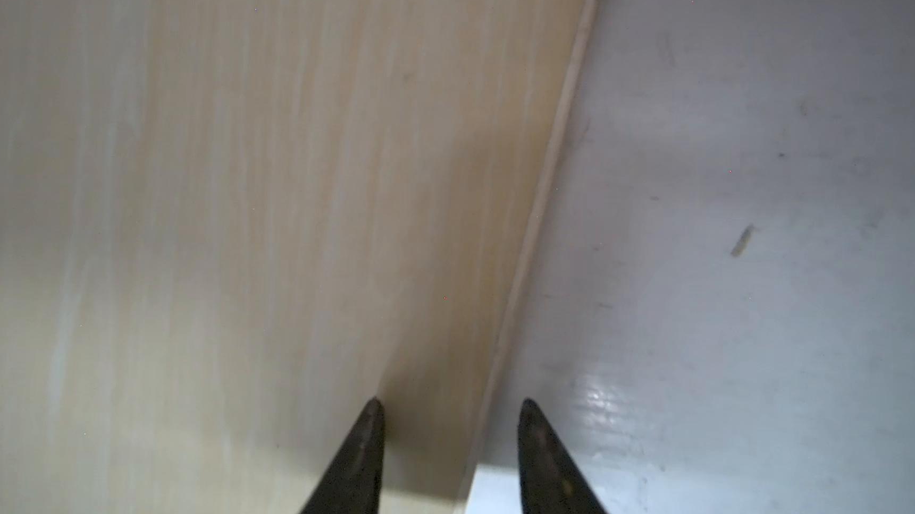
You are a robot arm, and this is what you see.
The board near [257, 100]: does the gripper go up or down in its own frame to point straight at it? up
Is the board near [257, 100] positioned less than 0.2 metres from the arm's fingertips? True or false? true
